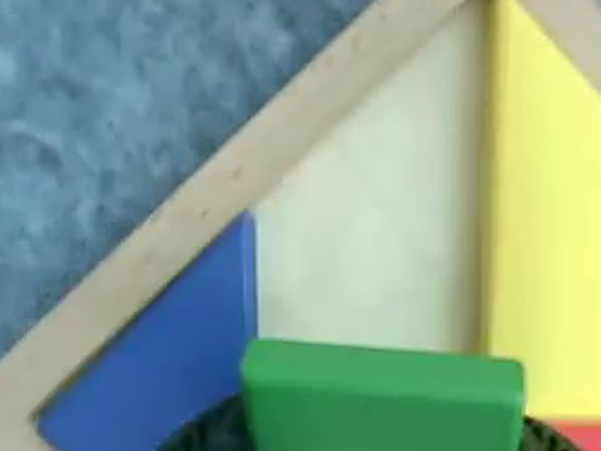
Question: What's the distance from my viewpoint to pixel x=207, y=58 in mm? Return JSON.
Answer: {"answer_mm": 139}

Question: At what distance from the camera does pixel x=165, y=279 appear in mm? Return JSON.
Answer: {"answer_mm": 131}

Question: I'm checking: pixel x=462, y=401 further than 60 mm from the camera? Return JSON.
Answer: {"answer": true}

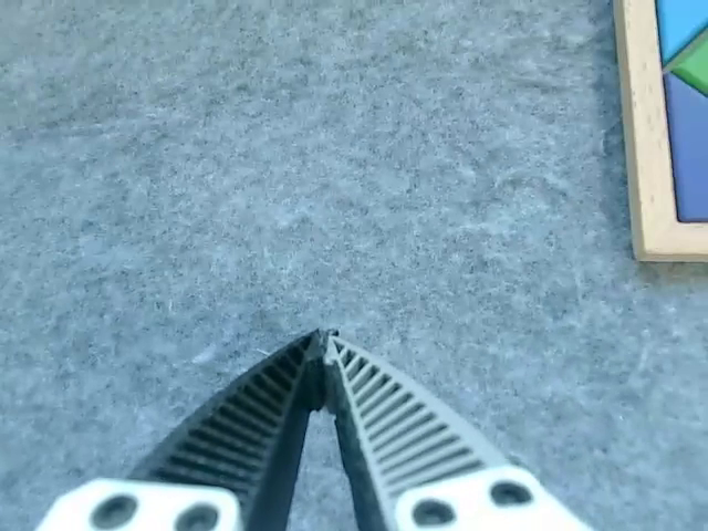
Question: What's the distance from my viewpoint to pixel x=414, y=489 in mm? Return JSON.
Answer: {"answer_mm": 76}

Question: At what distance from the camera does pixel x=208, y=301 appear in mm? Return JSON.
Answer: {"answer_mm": 171}

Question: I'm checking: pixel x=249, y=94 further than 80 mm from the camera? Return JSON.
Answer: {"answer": true}

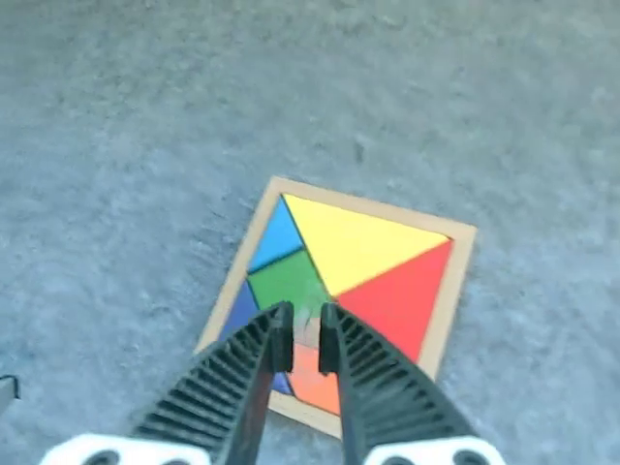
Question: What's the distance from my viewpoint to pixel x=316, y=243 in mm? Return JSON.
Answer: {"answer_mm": 240}

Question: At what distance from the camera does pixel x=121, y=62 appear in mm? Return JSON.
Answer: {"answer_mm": 331}

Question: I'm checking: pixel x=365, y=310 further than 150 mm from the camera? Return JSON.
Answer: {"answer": true}

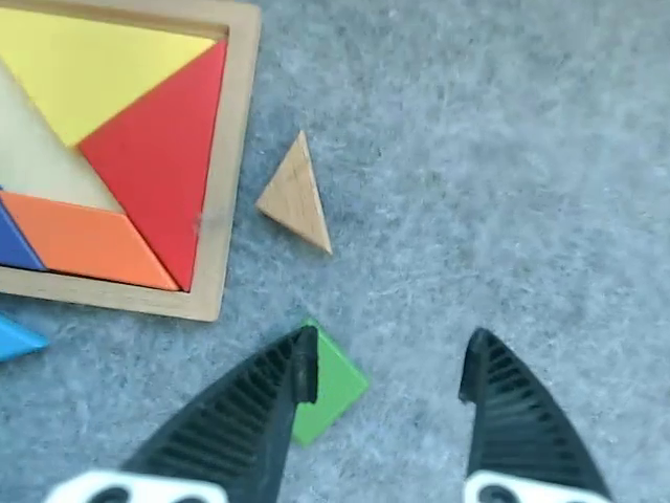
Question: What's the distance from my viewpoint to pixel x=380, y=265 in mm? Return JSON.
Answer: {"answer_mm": 187}

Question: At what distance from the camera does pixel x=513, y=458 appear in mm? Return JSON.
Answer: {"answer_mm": 81}

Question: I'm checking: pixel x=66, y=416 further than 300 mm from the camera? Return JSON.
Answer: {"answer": false}

